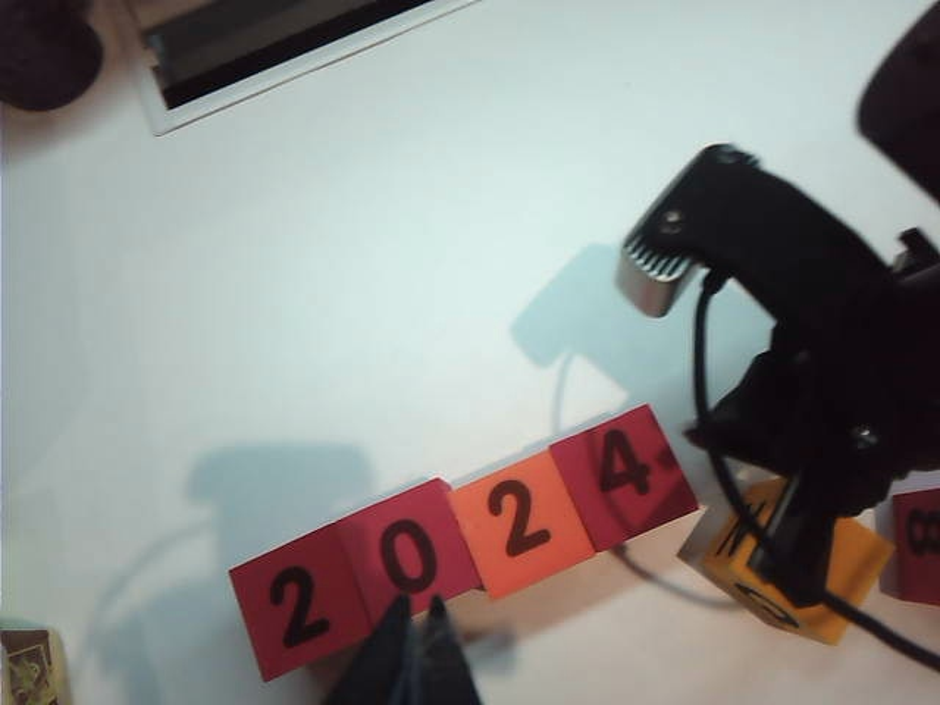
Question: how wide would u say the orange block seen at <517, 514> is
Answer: Roughly 5cm

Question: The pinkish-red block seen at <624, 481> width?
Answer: Roughly 5cm

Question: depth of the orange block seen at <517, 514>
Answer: Roughly 30cm

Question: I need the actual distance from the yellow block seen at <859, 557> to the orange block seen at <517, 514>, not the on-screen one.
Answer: Roughly 14cm

